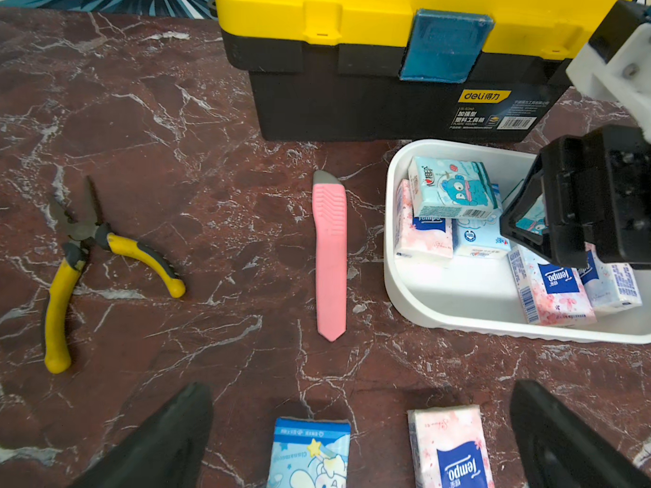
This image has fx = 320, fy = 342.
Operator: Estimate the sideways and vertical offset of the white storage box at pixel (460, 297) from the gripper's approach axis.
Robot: It's 9.6 cm right and 11.4 cm down.
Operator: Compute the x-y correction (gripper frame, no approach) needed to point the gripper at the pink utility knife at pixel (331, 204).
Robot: Go 2.9 cm left and 4.7 cm down.
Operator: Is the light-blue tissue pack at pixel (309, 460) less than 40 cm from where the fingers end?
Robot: yep
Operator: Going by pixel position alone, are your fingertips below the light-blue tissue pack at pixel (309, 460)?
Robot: Nope.
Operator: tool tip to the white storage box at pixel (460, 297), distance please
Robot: 22.9 cm, roughly.
